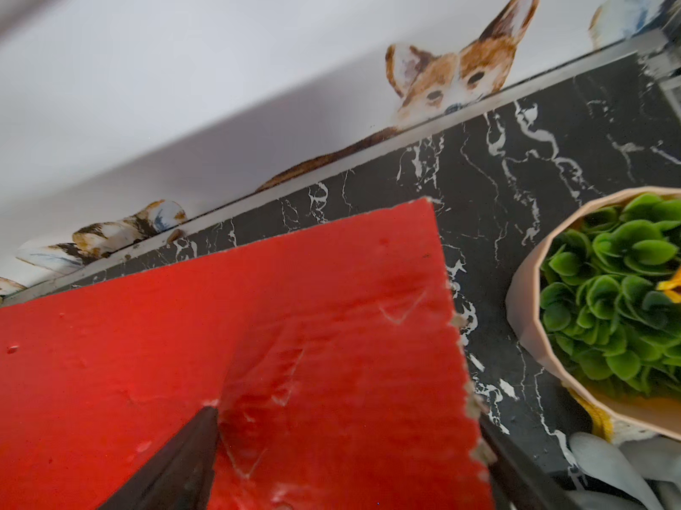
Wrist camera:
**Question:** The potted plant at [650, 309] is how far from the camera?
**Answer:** 0.175 m.

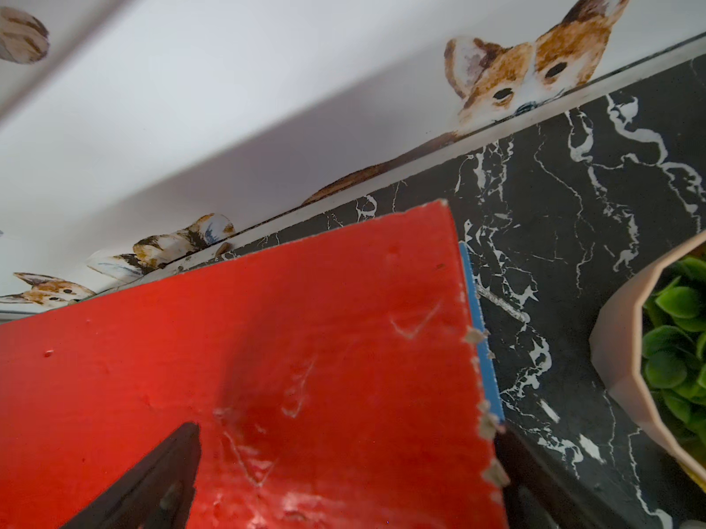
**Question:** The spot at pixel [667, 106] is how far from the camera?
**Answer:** 0.269 m.

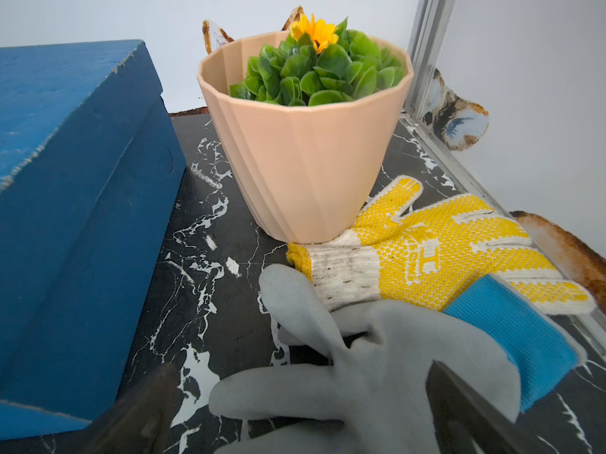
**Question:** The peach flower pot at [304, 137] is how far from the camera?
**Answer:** 0.132 m.

